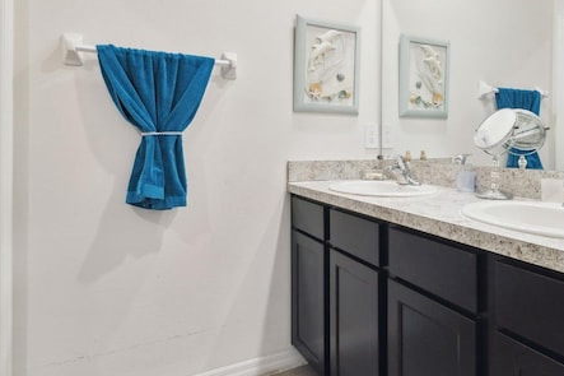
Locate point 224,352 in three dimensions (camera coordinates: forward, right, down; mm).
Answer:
(1805, -246, 727)

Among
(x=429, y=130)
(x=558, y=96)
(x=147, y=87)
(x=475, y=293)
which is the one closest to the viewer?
(x=475, y=293)

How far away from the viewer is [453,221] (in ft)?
2.98

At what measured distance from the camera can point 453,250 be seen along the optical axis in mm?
903

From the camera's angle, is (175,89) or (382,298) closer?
(382,298)

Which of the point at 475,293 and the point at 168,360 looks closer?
the point at 475,293

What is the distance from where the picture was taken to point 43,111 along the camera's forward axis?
4.78 ft

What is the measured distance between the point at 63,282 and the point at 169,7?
1149 millimetres

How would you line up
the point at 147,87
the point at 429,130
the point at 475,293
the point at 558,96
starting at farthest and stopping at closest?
the point at 429,130 → the point at 147,87 → the point at 558,96 → the point at 475,293

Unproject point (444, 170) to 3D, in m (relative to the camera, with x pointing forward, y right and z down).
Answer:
(1.70, 0.76, -0.08)

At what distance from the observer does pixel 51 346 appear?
1549mm

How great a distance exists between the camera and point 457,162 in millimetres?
1548

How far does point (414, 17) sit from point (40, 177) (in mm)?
1758

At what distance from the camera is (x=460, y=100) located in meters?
1.59

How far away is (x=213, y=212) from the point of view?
172 centimetres

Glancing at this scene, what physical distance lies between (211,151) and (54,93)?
1.99 feet

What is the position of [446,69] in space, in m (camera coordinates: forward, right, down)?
(1.65, 0.76, -0.54)

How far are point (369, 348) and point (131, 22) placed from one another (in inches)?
58.9

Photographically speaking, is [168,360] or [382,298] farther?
[168,360]

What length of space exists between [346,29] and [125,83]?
108cm

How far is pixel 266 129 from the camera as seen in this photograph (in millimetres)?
1774

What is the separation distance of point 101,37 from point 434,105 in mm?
1462

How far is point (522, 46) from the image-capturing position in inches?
50.3
